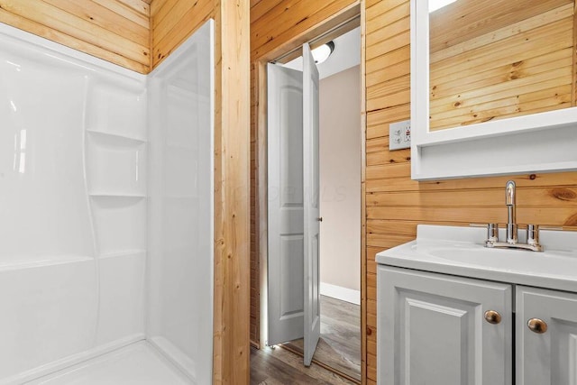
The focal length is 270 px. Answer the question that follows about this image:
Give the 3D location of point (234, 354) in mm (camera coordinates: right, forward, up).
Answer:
(-257, 1272, -778)

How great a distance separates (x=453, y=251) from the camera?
0.96m

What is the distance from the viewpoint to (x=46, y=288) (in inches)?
56.2

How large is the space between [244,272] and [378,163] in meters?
0.87

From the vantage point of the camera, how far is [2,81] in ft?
4.39

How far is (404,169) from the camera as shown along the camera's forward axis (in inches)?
48.8

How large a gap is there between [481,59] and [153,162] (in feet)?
6.12

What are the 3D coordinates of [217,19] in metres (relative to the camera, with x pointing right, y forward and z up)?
(-0.34, 1.27, 0.83)

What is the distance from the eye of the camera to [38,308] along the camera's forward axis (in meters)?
1.40

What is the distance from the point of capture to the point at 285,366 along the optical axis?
5.62 feet

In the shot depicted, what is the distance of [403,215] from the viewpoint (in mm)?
1237

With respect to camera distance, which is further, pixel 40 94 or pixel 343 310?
pixel 343 310

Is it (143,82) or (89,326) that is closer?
(89,326)

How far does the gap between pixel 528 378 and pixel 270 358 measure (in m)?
1.56

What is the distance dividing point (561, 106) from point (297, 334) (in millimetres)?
1999

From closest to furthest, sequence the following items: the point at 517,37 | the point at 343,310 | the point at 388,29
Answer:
the point at 517,37 → the point at 388,29 → the point at 343,310

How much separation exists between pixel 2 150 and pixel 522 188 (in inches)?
91.9

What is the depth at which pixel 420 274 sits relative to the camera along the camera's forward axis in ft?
2.45

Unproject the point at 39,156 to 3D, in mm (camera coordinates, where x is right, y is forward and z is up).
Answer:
(-1353, 1439, 196)

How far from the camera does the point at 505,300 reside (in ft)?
2.06

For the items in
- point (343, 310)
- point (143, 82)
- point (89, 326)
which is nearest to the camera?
point (89, 326)

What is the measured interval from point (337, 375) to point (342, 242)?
1477 millimetres

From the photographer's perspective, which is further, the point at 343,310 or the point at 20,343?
the point at 343,310
